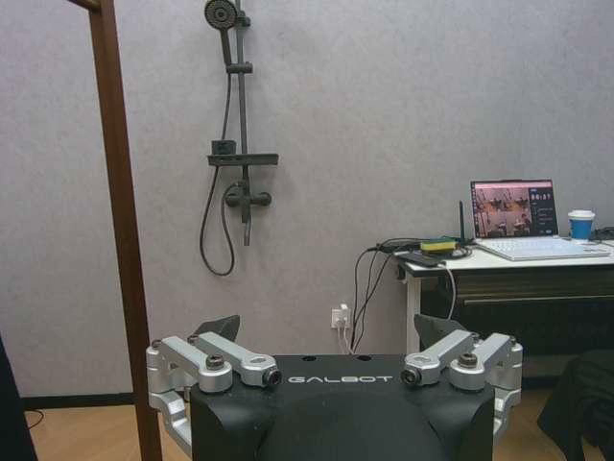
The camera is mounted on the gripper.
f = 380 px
Depth reading at point 382,75? Use meters. Tell me briefly.
Answer: Relative to the camera, point 382,75 sits at a depth of 1.56 metres.
Tell me how far into the scene point 35,142 sits, measured from the camera. Use meters. Tell me briefly.
Answer: Along the camera's viewing axis, point 35,142 is 1.57 metres out.
how far away is point 36,121 from the camera in this shot
Use meters. Tell me briefly.
Answer: The estimated depth of point 36,121 from the camera is 1.56 metres.
